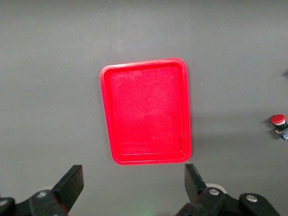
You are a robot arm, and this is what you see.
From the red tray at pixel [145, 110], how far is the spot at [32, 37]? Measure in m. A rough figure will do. approx 0.43 m
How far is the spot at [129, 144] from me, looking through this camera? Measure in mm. Somewhere near 606 mm.
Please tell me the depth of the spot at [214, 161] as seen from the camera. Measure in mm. It's 591 mm away.
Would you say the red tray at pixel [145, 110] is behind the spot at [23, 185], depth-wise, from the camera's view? no
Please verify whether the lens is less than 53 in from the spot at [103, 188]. yes
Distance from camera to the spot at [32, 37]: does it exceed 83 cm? no
